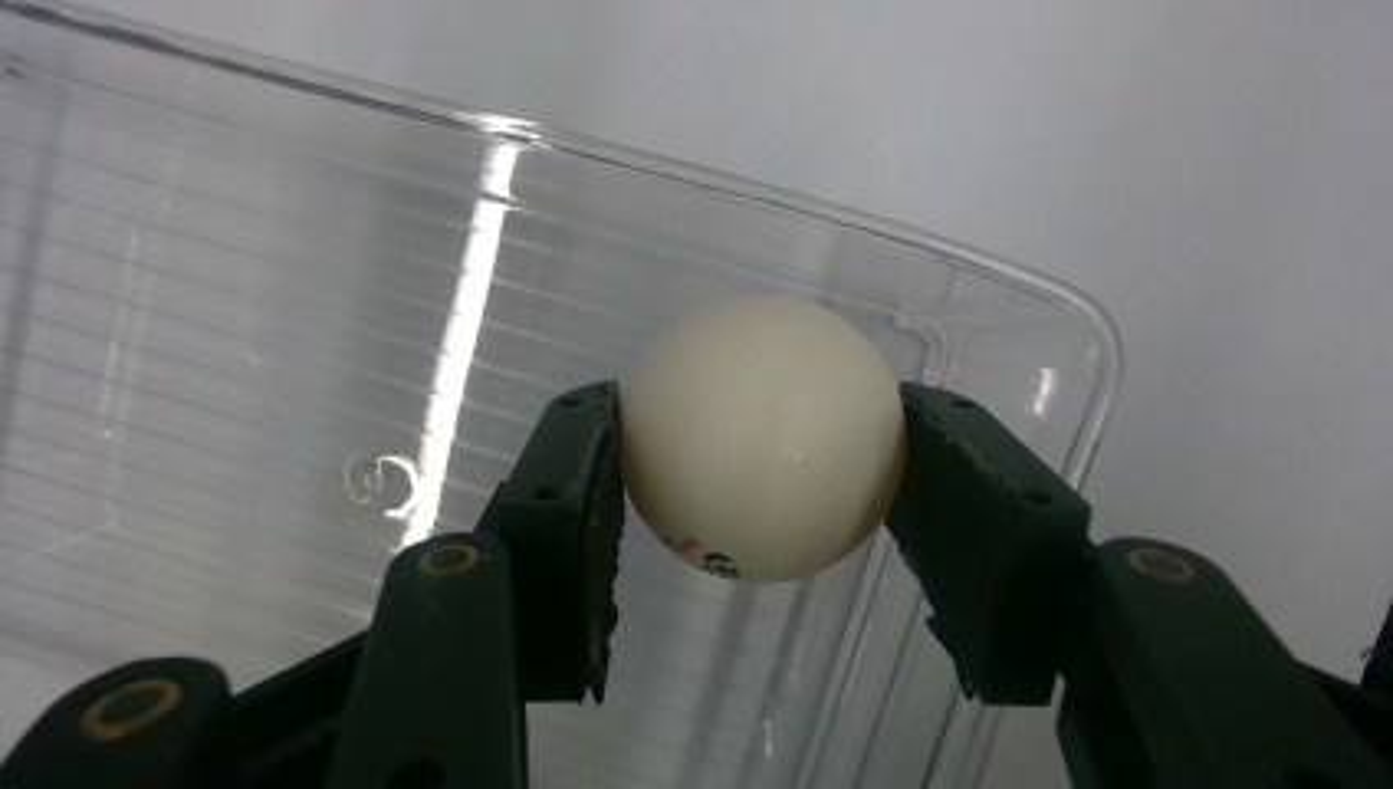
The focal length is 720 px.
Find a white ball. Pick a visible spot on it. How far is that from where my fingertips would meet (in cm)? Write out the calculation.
Where the fingertips would meet: at (757, 442), depth ≈ 11.4 cm
White ball: at (760, 435), depth ≈ 7.6 cm
Ahead = object depth − fingertip depth = 7.6 − 11.4 = -3.8 cm
Right of the fingertips ≈ -0.3 cm
Down from the fingertips ≈ -0.3 cm
Total distance = √(ahead² + right² + down²) = √((-3.8)² + (-0.3)² + (-0.3)²) = 3.8 cm
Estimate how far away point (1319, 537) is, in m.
0.173
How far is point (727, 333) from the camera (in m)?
0.085
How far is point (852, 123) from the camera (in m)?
0.169
